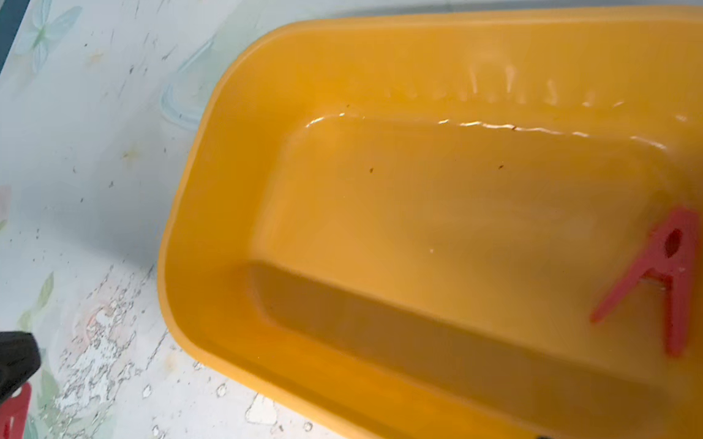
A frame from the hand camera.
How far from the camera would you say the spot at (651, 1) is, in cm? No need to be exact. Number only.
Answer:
22
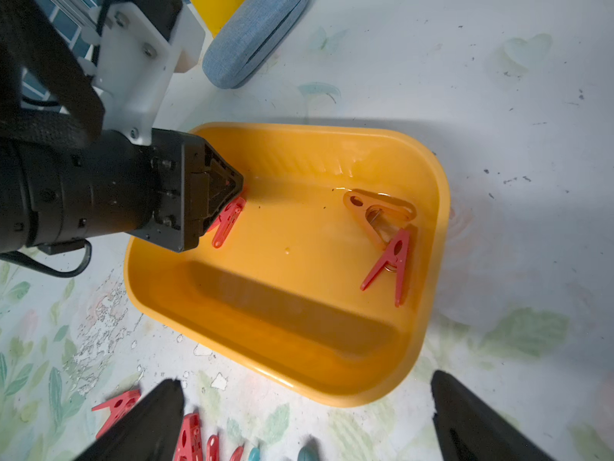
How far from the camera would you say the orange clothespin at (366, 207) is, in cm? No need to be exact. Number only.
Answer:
23
